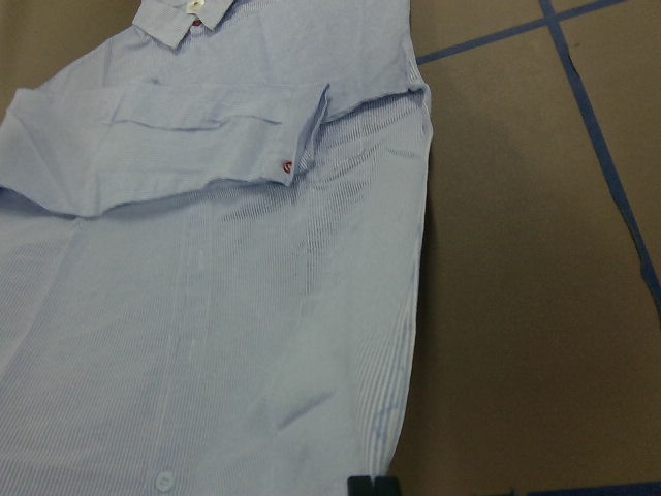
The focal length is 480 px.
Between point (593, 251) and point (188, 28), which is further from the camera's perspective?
point (188, 28)

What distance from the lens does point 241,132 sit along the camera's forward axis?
49.3 centimetres

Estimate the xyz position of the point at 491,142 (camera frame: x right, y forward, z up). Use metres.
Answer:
(0.142, 0.425, 0.093)

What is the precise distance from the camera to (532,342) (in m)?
0.36

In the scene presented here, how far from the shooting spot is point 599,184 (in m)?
0.38

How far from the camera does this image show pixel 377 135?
46.1cm

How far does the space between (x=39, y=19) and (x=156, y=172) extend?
17.85 inches

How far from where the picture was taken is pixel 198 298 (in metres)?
0.42

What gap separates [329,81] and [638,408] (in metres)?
0.40

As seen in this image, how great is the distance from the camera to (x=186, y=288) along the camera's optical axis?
0.43m

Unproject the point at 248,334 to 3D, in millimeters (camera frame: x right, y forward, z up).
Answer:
(-69, 395, -73)

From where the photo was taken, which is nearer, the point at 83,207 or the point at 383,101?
the point at 383,101

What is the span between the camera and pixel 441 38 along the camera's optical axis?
482 millimetres

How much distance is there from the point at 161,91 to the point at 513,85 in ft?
1.28

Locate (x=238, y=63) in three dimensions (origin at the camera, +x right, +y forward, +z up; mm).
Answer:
(-109, 555, 212)

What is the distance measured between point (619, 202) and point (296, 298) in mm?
269

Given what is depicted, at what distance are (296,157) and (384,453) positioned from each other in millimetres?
316

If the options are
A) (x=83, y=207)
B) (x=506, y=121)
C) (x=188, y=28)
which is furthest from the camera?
(x=188, y=28)

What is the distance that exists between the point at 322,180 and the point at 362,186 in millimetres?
38

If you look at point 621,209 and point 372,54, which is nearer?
point 621,209

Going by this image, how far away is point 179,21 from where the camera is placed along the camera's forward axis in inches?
24.51

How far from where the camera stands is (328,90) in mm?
494

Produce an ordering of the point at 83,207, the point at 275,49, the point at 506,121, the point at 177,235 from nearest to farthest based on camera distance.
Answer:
the point at 506,121, the point at 177,235, the point at 83,207, the point at 275,49
